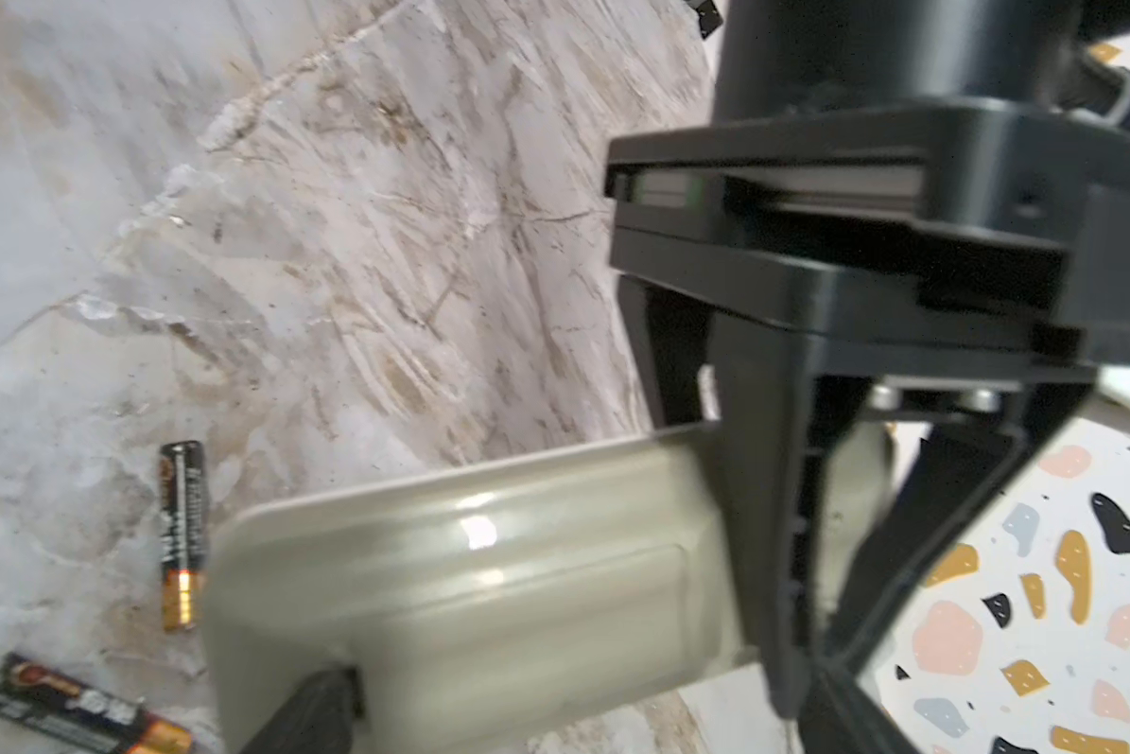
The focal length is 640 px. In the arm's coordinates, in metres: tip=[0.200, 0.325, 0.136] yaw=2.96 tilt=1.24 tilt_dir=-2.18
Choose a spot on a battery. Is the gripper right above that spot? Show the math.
Battery: at (36, 698)
Going straight down, the gripper lands at: (517, 709)
Gap right in the image ≈ -0.039 m
Gap up in the image ≈ 0.005 m
Image right, in the arm's axes = (cos(yaw), sin(yaw)) = (cos(2.96), sin(2.96)) = (-0.984, 0.181)
Image up, in the arm's axes = (-sin(yaw), cos(yaw)) = (-0.181, -0.984)
Move = gap right × image right + gap up × image up = -0.039 × (-0.984, 0.181) + 0.005 × (-0.181, -0.984) = (0.037, -0.012) m
Goal = tip + move = (0.200, 0.325) + (0.037, -0.012) = (0.237, 0.313) m
Length of the move = √(0.037² + (-0.012)²) = 0.039 m
Lined up (within 0.02 m)? 0.039 ≥ 0.02, so no
